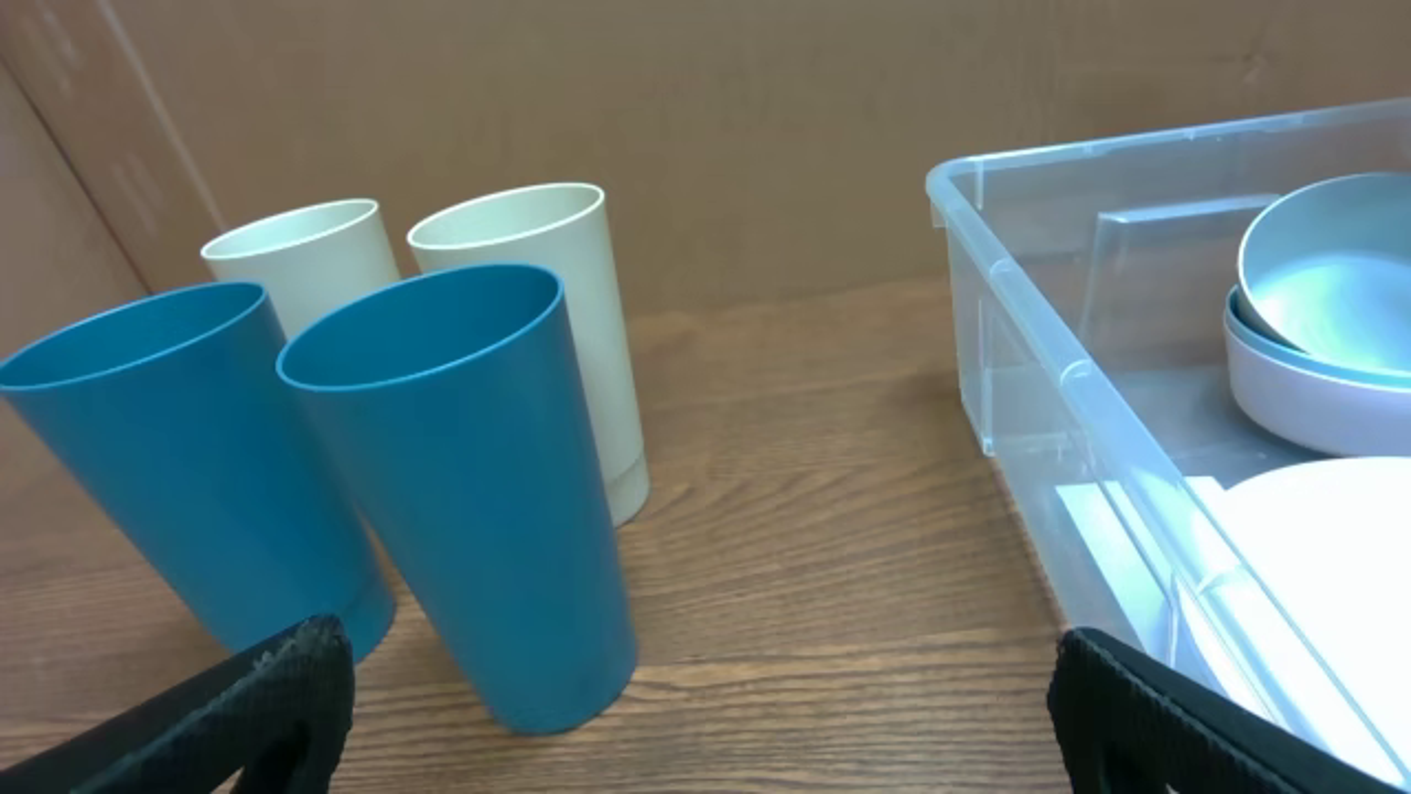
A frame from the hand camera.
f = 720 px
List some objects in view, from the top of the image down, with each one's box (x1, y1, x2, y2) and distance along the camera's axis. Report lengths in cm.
1. clear plastic bin: [928, 99, 1411, 790]; 39.6 cm
2. light blue bowl: [1239, 172, 1411, 379]; 36.0 cm
3. white cup: [408, 183, 650, 525]; 29.5 cm
4. white cup: [201, 198, 399, 337]; 35.2 cm
5. blue cup: [278, 265, 635, 734]; 19.8 cm
6. blue cup: [0, 282, 395, 659]; 24.5 cm
7. light blue bowl: [1226, 287, 1411, 388]; 33.1 cm
8. white plate: [1224, 459, 1411, 763]; 26.6 cm

